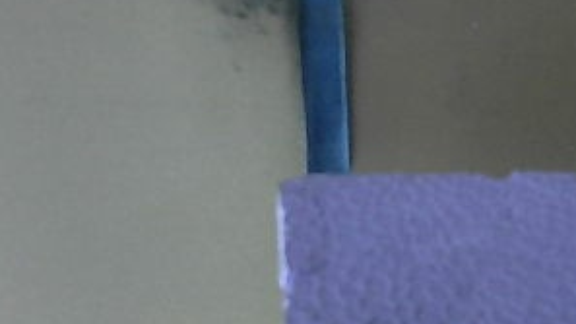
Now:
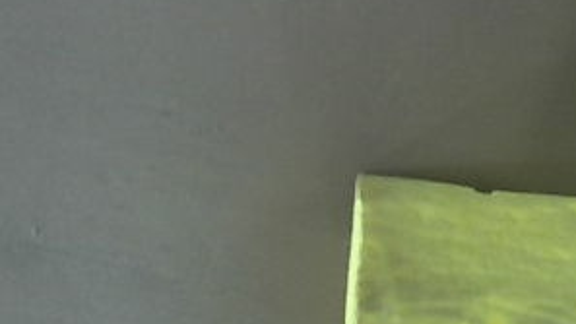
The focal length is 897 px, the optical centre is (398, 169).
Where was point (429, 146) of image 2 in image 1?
out of view
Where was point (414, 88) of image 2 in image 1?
out of view
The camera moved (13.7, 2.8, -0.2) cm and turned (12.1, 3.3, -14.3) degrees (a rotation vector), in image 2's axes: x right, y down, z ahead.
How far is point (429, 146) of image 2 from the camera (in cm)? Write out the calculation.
Same point in image 1: out of view, so can't triangulate
Depth ~ 18.3 cm
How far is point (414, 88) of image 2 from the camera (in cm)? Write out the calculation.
Same point in image 1: out of view, so can't triangulate
Depth ~ 17.9 cm
